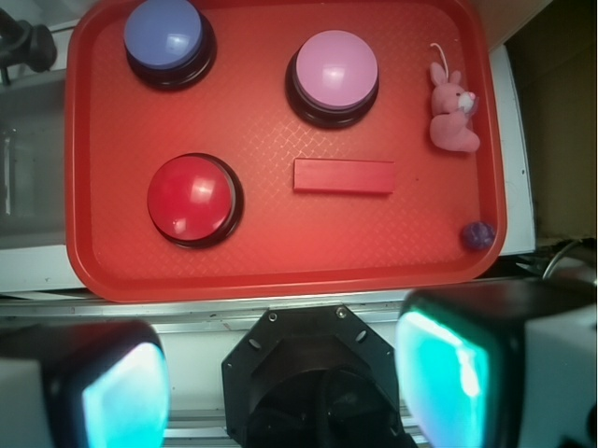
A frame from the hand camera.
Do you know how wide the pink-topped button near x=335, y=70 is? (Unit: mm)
78

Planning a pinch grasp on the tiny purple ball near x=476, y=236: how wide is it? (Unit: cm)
2.9

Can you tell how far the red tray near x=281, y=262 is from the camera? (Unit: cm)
28.6

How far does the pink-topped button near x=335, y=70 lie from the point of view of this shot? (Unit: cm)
25.4

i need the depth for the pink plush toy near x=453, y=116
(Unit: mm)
264

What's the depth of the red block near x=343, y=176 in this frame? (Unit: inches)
11.0

